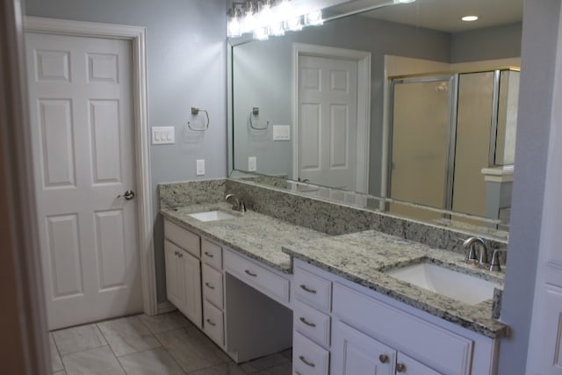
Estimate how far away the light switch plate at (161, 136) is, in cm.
324.6
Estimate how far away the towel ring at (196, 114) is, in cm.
337.5
